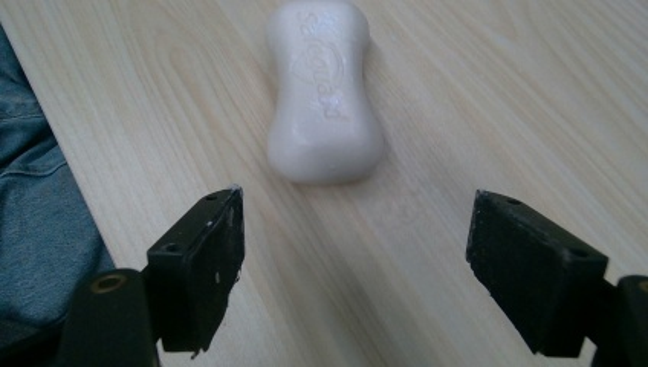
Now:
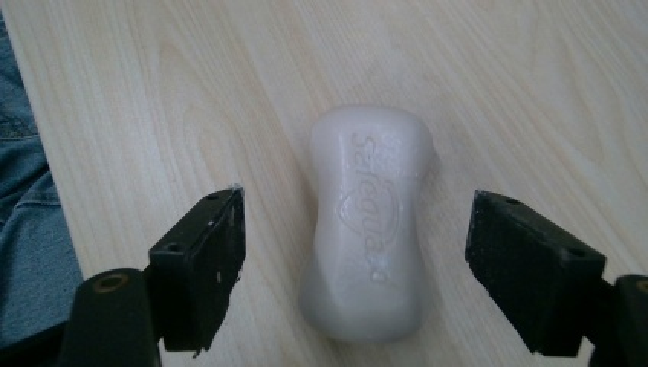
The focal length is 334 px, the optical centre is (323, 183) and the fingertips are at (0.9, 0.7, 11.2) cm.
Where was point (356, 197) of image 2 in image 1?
[306, 57]
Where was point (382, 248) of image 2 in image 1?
[332, 91]
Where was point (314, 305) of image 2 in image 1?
[281, 148]
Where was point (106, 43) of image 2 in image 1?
out of view
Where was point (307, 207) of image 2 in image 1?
[272, 97]
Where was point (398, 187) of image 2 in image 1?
[339, 46]
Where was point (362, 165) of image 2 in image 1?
[308, 34]
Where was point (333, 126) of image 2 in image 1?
[281, 11]
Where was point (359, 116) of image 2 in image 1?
[302, 1]
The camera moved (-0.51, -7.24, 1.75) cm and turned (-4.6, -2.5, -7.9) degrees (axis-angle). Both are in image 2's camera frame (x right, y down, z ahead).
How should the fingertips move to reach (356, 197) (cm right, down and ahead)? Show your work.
Match in image 1: (306, 57)
Lens distortion: small
Without the rotation = (306, 57) rotated by (4.6, 2.5, 7.9) degrees = (340, 25)
Shift in y = 25 - 197 = -172 px
Pixels from centre = 25 - 183 = -158 px
Depth = (focal length * move down - pixels from centre * move ahead) / shift = (334 * (-7.24) - (-158) * 1.75) / (-172) = (-2418.16 - (-276.5)) / (-172) = -2141.66 / (-172) = 12.5 cm
Right of the camera = (x - centre x) * depth / focal length = (356 - 323) * 12.5 / 334 = 1.2 cm
Down from the camera = (y - centre y) * depth / focal length = (197 - 183) * 12.5 / 334 = 0.5 cm
Offset = (right, down, depth) - fingertips = (1.2, 0.5, 12.5) - (0.9, 0.7, 11.2) = (0.3, -0.2, 1.3) cm
Is that point where the fingertips would close? maybe
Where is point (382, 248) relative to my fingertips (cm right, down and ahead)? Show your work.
Match in image 1: (332, 91)
Lens distortion: small
Without the rotation = (332, 91) rotated by (4.6, 2.5, 7.9) degrees = (362, 64)
Shift in y = 64 - 248 = -184 px
Pixels from centre = 64 - 183 = -119 px
Depth = (focal length * move down - pixels from centre * move ahead) / shift = (334 * (-7.24) - (-119) * 1.75) / (-184) = (-2418.16 - (-208.25)) / (-184) = -2209.91 / (-184) = 12.0 cm
Right of the camera = (x - centre x) * depth / focal length = (382 - 323) * 12.0 / 334 = 2.1 cm
Down from the camera = (y - centre y) * depth / focal length = (248 - 183) * 12.0 / 334 = 2.3 cm
Offset = (right, down, depth) - fingertips = (2.1, 2.3, 12.0) - (0.9, 0.7, 11.2) = (1.2, 1.6, 0.8) cm
Is that point where the fingertips would close? no
